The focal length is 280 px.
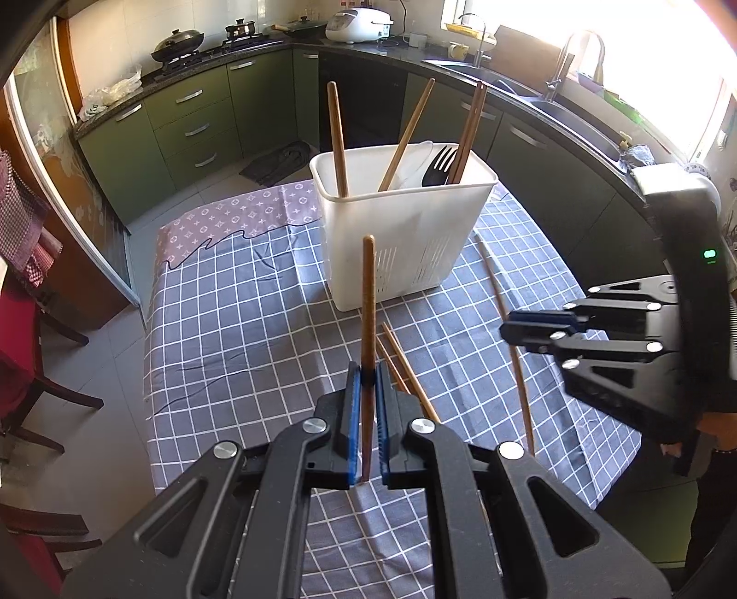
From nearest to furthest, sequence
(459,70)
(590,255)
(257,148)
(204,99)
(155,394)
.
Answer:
1. (155,394)
2. (590,255)
3. (459,70)
4. (204,99)
5. (257,148)

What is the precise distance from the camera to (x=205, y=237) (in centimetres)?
35.3

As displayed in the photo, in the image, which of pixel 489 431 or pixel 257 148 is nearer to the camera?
pixel 489 431

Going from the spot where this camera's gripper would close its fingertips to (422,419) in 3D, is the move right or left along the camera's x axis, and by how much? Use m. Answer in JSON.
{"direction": "right", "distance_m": 0.018}

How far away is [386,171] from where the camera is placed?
0.216 m

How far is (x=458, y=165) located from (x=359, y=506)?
0.321m

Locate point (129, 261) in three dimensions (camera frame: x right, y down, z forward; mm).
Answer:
(-1308, -226, 1152)

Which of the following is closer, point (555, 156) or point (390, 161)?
point (390, 161)

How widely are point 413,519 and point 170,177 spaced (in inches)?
71.35

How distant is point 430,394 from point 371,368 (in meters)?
0.172

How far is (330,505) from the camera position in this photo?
0.204 metres

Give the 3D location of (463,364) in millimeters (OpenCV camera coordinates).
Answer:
(102, 66, 282)

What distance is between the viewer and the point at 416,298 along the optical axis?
0.320 m

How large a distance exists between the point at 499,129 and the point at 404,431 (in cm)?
91.6

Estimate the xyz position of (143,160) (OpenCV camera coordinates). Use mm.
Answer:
(-1193, -756, 1019)

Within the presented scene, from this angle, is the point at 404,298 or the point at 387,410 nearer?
the point at 387,410

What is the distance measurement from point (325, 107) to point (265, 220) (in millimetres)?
1290

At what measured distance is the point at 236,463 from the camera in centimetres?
6.1

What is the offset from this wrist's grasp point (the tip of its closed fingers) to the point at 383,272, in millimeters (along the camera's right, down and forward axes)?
(16, -62, 127)

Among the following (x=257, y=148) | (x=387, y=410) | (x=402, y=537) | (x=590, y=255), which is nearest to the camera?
(x=387, y=410)

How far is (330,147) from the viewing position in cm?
147.7

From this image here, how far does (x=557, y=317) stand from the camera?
15.2 centimetres

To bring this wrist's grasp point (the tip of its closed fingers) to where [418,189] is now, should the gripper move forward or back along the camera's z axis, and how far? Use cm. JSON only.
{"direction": "forward", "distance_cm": 4.8}

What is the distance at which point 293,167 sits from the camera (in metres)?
1.582

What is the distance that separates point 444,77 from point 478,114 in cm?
77.8

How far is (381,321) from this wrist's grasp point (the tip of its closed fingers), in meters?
0.173

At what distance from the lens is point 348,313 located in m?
0.306
